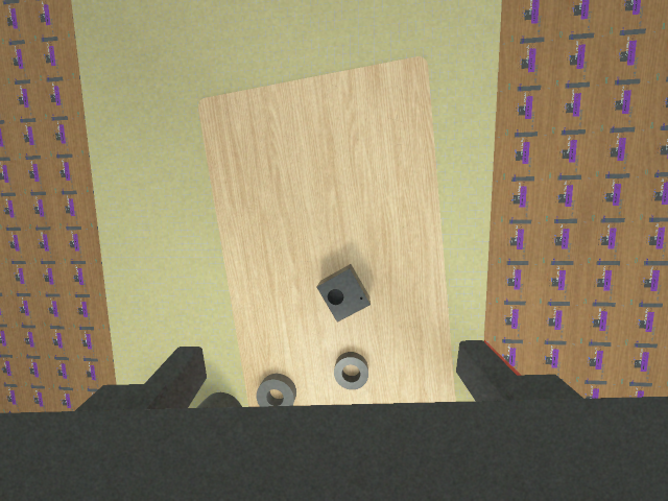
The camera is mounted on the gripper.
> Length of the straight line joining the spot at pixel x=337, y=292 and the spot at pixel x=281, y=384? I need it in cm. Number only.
20
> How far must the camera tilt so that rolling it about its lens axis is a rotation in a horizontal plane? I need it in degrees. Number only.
9
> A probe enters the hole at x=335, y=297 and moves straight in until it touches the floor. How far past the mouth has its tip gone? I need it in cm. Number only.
3
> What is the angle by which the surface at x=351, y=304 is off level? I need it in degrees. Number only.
0
